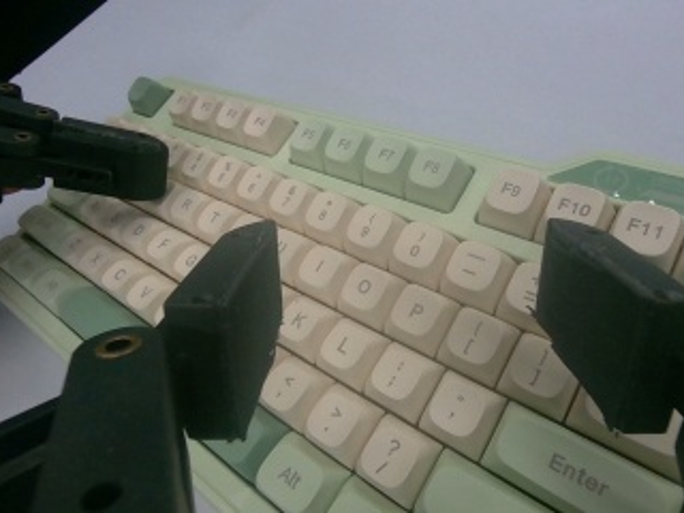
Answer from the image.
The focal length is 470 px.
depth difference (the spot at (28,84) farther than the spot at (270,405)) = 27.4 cm
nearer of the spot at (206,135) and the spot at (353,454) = The spot at (353,454)
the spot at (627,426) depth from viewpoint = 7.0 cm
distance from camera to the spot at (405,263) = 14.3 cm
